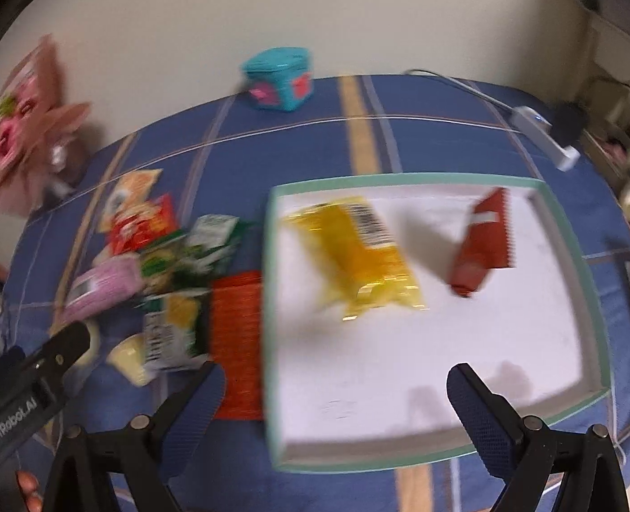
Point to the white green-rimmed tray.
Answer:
[586,278]

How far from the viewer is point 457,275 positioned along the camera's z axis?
0.625 ft

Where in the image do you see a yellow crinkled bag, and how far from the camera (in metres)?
(358, 260), 0.187 metres

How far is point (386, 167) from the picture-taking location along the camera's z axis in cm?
28.1

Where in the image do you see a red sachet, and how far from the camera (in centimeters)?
(486, 244), 15.1 centimeters

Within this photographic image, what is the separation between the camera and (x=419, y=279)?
21.5cm

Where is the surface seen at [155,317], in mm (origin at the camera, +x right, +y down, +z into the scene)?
(-138, 49, 204)

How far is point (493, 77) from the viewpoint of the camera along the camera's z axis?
37.4 cm

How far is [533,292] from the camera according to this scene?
0.193 meters

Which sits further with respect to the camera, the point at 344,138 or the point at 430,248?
the point at 344,138

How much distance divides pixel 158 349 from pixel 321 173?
0.760 ft

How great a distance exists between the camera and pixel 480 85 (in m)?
0.378

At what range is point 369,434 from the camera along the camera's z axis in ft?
0.536

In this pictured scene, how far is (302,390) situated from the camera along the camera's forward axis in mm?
186

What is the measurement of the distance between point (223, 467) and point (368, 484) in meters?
0.113

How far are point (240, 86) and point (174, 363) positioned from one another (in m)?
0.455

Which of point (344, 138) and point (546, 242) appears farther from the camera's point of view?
point (344, 138)

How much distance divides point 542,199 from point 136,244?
0.450 m

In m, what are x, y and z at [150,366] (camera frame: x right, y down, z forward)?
(-0.140, 0.088, 0.188)

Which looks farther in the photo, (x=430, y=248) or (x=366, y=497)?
(x=430, y=248)
